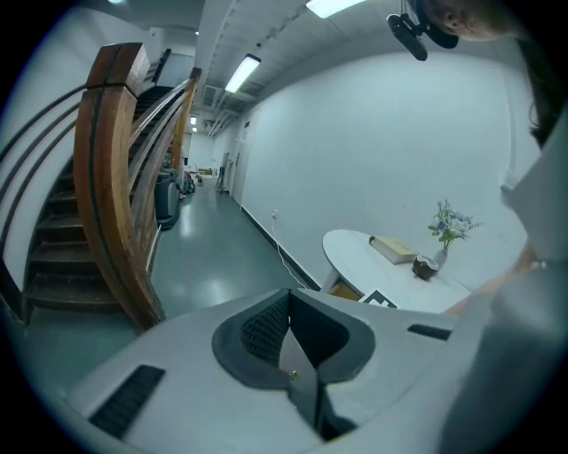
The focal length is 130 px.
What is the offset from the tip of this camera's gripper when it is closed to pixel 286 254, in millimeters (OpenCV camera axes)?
(-16, 268, 1367)

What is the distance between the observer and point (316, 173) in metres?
1.099

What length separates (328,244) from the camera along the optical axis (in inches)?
17.90

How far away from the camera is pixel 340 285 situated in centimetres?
44.6

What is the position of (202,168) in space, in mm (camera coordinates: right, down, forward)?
(-2550, -1719, 3502)

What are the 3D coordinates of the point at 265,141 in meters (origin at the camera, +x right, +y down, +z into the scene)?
(-0.311, -1.240, 1.772)

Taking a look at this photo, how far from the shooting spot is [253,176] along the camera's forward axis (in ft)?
6.868

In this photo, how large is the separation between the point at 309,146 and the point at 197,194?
2.802 m

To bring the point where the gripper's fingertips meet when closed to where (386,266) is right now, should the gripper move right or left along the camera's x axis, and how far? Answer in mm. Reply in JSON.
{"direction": "right", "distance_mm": 340}

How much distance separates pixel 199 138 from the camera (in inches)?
127.20

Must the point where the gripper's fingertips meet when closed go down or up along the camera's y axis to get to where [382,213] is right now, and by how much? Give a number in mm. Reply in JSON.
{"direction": "up", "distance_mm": 127}

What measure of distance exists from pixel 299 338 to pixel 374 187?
90.9 centimetres

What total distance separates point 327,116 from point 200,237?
1831 millimetres

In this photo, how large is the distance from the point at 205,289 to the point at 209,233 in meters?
0.865

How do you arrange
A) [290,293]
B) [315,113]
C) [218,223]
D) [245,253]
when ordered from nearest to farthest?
1. [290,293]
2. [315,113]
3. [245,253]
4. [218,223]

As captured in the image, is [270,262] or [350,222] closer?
[350,222]

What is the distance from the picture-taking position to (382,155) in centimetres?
67.1

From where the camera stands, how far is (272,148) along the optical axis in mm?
1620

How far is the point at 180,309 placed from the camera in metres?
0.670

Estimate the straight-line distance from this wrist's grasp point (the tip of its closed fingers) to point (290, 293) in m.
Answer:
0.011

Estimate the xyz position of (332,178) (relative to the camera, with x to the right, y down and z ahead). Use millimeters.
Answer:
(353, -364, 981)

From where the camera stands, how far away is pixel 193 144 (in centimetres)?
321.4

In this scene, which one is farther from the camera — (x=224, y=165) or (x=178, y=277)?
(x=224, y=165)

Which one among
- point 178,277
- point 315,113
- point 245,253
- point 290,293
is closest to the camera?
point 290,293

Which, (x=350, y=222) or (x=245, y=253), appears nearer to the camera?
(x=350, y=222)

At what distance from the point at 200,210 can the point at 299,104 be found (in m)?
2.166

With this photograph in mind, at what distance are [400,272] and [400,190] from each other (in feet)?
1.669
